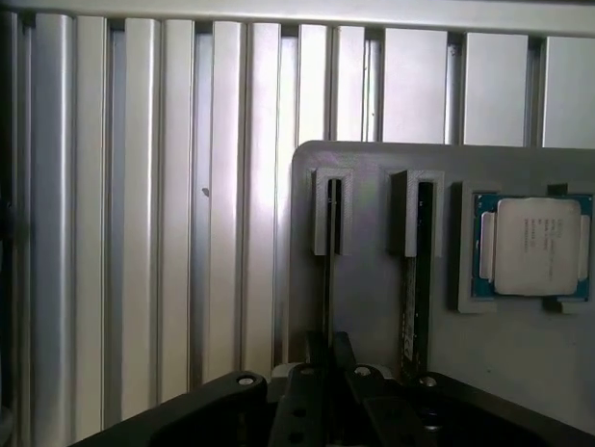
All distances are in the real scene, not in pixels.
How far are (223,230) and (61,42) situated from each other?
114 mm

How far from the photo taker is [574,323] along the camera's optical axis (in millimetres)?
176

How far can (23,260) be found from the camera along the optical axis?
0.174 meters

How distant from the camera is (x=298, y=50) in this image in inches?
7.06

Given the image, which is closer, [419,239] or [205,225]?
[419,239]

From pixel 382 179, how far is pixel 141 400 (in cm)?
15.3

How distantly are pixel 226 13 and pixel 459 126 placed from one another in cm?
12.3

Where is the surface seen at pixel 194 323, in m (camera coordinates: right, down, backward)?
(-0.049, 0.048, -0.180)

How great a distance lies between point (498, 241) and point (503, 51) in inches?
3.69

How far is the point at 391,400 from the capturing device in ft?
0.292

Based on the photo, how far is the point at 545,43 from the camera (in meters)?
0.184

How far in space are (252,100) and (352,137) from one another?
0.050 m

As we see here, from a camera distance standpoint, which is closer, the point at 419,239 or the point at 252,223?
the point at 419,239

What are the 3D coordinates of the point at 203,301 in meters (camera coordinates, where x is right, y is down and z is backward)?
(-0.045, 0.037, -0.180)

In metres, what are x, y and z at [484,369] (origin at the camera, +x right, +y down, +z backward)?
(0.087, 0.068, -0.174)

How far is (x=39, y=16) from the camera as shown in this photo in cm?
17.3

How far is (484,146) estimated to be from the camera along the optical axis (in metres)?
0.174

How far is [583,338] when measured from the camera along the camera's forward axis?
0.176 metres

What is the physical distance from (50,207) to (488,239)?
7.77 inches

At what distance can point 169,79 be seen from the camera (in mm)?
177
